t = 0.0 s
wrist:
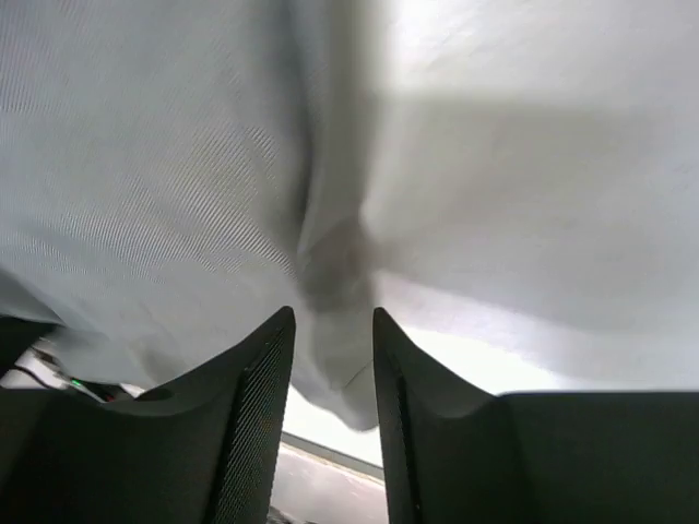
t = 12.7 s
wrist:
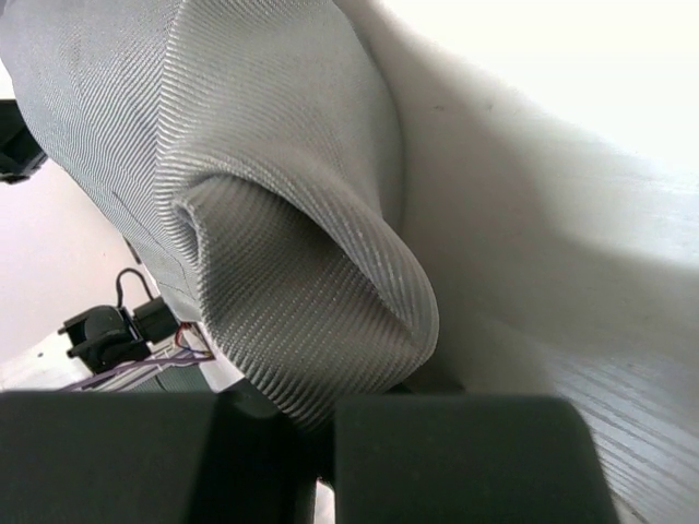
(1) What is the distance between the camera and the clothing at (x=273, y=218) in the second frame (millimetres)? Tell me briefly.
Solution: It's roughly 78 millimetres from the lens.
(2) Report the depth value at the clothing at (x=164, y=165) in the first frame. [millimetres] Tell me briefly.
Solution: 149 millimetres or so.
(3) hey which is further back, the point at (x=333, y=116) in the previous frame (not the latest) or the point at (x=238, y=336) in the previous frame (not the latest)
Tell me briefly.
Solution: Probably the point at (x=238, y=336) in the previous frame (not the latest).
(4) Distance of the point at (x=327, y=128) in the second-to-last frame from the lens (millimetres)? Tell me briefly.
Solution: Somewhere near 118 millimetres.
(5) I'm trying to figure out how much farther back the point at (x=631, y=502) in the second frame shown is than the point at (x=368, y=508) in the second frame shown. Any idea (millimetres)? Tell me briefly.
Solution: Depth difference is 68 millimetres.
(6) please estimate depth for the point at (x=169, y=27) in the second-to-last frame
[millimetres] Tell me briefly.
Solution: 113 millimetres or so.
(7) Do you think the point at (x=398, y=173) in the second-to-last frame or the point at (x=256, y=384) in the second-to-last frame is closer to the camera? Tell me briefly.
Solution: the point at (x=256, y=384) in the second-to-last frame
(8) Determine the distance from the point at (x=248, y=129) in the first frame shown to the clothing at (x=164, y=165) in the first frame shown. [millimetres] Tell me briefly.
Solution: Around 44 millimetres.
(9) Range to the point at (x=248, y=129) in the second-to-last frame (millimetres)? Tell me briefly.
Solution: Somewhere near 124 millimetres.
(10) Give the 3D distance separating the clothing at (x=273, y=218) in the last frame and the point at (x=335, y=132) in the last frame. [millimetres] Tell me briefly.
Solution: About 22 millimetres apart.
